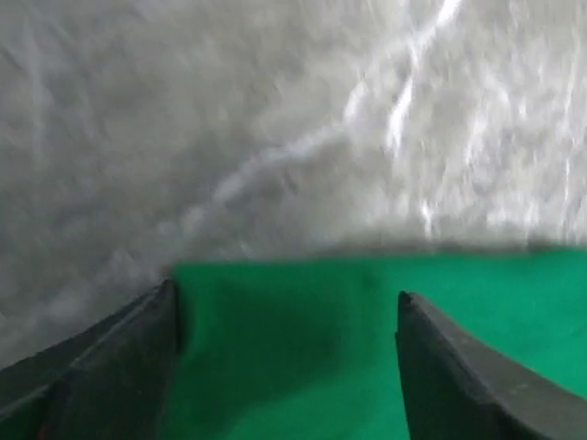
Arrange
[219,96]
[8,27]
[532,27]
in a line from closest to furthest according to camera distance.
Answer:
[8,27] < [219,96] < [532,27]

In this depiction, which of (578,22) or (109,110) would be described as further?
(578,22)

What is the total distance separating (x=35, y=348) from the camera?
0.141m

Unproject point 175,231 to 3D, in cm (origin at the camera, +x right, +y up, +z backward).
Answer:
(-2.9, -0.3, -15.1)

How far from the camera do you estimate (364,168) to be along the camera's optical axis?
0.174 m

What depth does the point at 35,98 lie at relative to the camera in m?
0.131

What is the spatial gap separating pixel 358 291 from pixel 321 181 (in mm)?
32

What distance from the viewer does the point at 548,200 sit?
0.214 meters

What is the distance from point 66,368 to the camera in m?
0.093

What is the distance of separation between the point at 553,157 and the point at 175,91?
0.134 m

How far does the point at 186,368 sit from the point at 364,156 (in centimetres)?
7.4

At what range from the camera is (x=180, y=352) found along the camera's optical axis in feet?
0.502

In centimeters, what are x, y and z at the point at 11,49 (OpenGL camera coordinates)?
(-5.7, 3.5, -12.7)

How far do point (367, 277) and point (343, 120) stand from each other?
45mm

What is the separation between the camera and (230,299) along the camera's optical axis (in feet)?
0.514

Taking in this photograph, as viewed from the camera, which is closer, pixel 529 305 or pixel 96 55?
pixel 96 55

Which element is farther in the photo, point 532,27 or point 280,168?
point 532,27

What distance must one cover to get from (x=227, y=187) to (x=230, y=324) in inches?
1.37

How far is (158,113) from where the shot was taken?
0.471 ft

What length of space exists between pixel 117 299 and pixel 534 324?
13.6 centimetres

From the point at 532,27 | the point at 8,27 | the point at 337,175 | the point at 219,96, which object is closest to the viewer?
the point at 8,27

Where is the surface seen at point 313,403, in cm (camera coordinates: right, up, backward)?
(0.6, -5.0, -16.8)

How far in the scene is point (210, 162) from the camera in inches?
5.98
